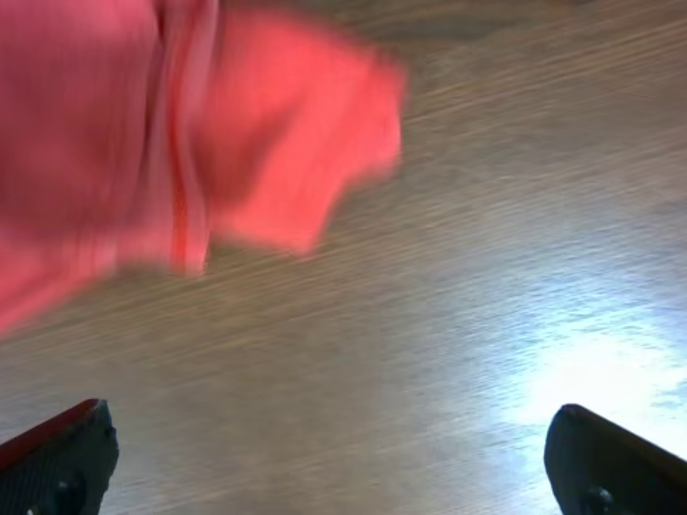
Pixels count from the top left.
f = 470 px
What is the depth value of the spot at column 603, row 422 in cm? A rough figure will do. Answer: 8 centimetres
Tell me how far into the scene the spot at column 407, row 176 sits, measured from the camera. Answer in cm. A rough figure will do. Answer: 22 centimetres
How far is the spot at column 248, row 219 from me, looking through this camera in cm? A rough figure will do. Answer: 22 centimetres
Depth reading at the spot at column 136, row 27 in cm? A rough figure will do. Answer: 20 centimetres
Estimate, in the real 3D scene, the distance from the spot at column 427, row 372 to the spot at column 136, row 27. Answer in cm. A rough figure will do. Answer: 21 centimetres
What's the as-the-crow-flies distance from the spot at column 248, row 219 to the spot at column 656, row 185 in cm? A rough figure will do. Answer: 20 centimetres
